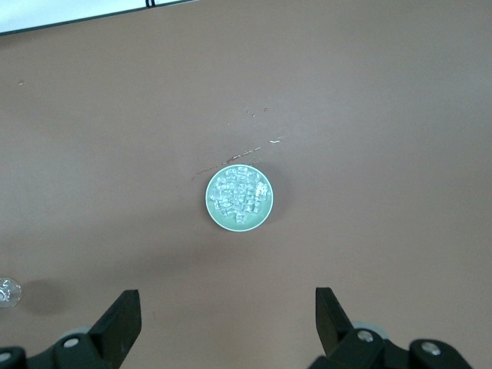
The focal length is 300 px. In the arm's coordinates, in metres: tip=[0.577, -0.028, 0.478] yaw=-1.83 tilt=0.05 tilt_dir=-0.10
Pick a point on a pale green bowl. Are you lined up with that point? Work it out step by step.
Pale green bowl: pixel (254, 219)
Going straight down, the gripper lands at: (242, 200)
Gap right in the picture: about 0.024 m
Gap up in the picture: about -0.039 m
Picture right, in the arm's axes = (cos(yaw), sin(yaw)) = (cos(-1.83), sin(-1.83)) = (-0.256, -0.967)
Picture up, in the arm's axes = (-sin(yaw), cos(yaw)) = (0.967, -0.256)
Move = gap right * picture right + gap up * picture up = 0.024 * (-0.256, -0.967) + (-0.039) * (0.967, -0.256) = (-0.044, -0.013) m
Goal = tip + move = (0.577, -0.028) + (-0.044, -0.013) = (0.533, -0.041) m
Distance to move = sqrt((-0.044)^2 + (-0.013)^2) = 0.046 m
Lined up (within 0.02 m)? 0.046 >= 0.02, so no
